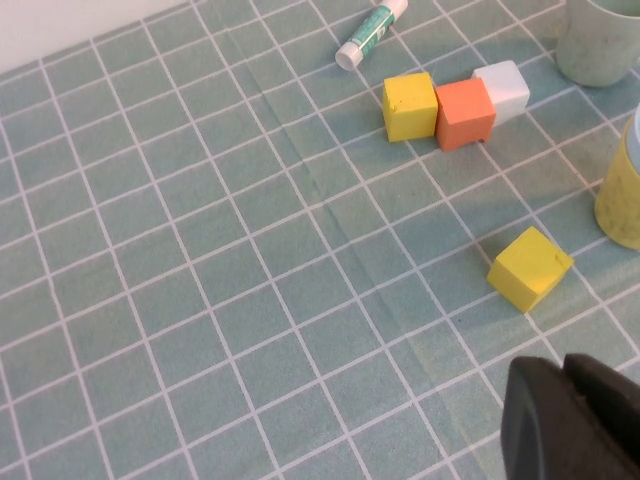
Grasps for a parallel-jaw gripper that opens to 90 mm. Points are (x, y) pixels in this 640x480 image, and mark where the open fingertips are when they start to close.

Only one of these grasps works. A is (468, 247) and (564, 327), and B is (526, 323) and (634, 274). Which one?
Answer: A

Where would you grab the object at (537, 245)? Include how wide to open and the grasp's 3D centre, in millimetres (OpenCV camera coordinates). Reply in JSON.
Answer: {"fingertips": [[488, 245], [558, 313]], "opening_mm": 64, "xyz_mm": [134, 22, 407]}

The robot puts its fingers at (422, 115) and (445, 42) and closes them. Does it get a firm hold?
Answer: No

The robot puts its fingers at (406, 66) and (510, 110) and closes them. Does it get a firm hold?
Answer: No

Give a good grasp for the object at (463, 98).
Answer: [[379, 101], [484, 150]]

